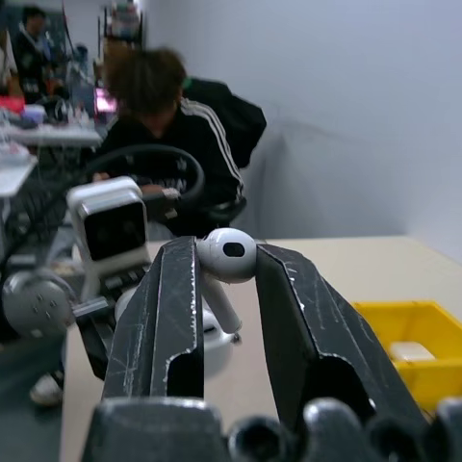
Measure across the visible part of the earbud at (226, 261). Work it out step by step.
Real size ≈ 1.4 cm
Opposite edges: (226, 228), (226, 282)
Apparent size = 282 - 228 = 54 px
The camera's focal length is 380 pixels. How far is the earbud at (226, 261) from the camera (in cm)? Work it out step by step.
Depth = focal length × real size / apparent size = 380 × 1.4 / 54 = 9.9 cm
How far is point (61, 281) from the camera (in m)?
0.310
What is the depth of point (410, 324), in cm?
49.9
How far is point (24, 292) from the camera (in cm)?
31.2
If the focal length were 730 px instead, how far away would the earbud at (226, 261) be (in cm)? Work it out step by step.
Depth = focal length × real size / apparent size = 730 × 1.4 / 54 = 18.9 cm
